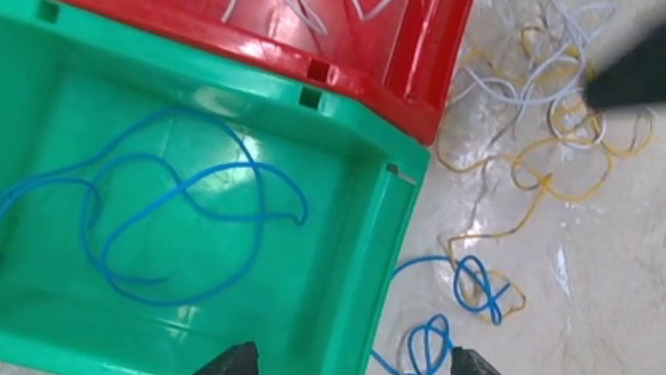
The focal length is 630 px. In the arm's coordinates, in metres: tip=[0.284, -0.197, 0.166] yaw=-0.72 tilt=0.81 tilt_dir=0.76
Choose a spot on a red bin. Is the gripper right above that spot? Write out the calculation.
Red bin: at (428, 38)
Where the gripper would land: (335, 308)
Offset right in the image ≈ 0.038 m
Offset up in the image ≈ 0.112 m
Image right, in the arm's axes = (cos(yaw), sin(yaw)) = (cos(-0.72), sin(-0.72)) = (0.752, -0.659)
Image up, in the arm's axes = (-sin(yaw), cos(yaw)) = (0.659, 0.752)
Move = offset right × image right + offset up × image up = 0.038 × (0.752, -0.659) + 0.112 × (0.659, 0.752) = (0.102, 0.059) m
New position = tip + move = (0.284, -0.197) + (0.102, 0.059) = (0.386, -0.138) m
Distance to move = √(0.102² + 0.059²) = 0.118 m
Lined up (within 0.02 m)? 0.118 ≥ 0.02, so no
